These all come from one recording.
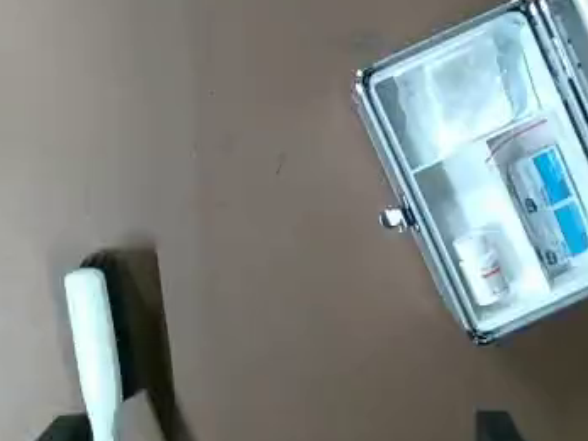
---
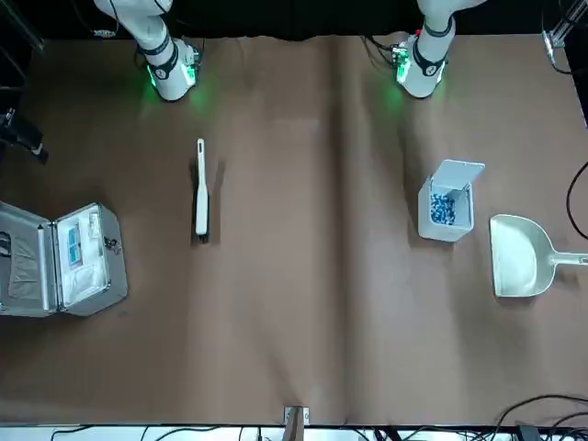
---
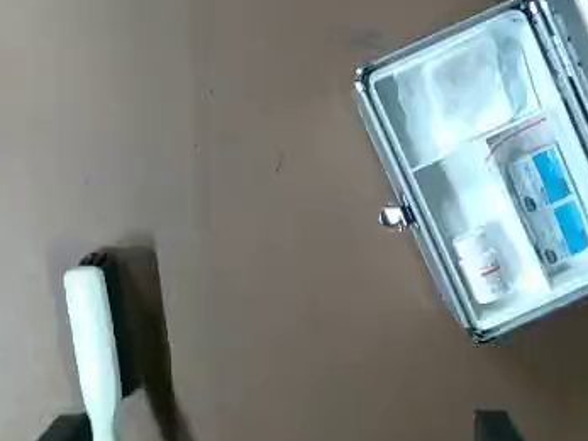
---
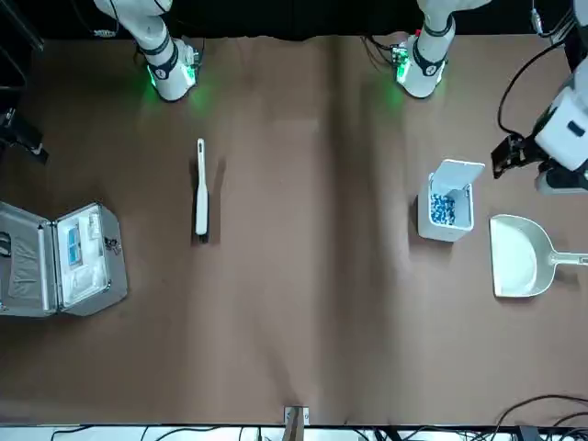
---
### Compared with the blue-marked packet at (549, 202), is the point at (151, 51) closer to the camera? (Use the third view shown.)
No

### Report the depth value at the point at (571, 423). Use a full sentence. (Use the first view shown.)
From the lens, the point at (571, 423) is about 66.5 cm away.

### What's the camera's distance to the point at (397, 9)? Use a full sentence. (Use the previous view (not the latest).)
Measured from the camera, the point at (397, 9) is 63.4 cm away.

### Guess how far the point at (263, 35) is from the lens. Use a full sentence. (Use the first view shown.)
Measured from the camera, the point at (263, 35) is 64.3 cm away.

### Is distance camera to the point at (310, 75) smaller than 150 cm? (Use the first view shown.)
Yes

